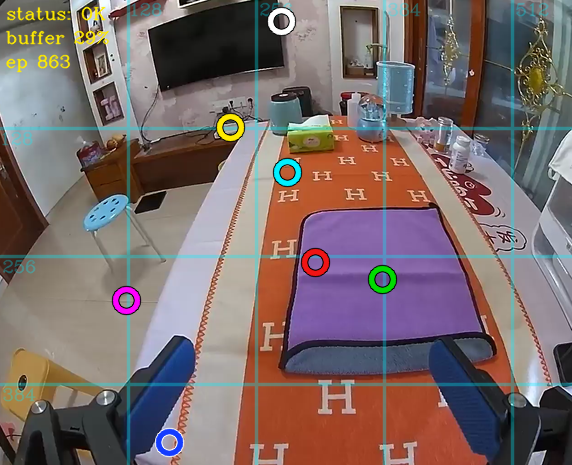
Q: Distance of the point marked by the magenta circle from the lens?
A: 1471 millimeters
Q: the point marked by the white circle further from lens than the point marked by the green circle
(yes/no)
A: yes
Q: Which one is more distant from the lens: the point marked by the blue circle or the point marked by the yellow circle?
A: the point marked by the yellow circle
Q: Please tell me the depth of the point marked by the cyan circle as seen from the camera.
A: 724 millimeters
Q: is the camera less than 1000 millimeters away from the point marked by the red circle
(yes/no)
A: yes
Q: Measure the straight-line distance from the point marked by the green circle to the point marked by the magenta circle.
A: 1582 millimeters
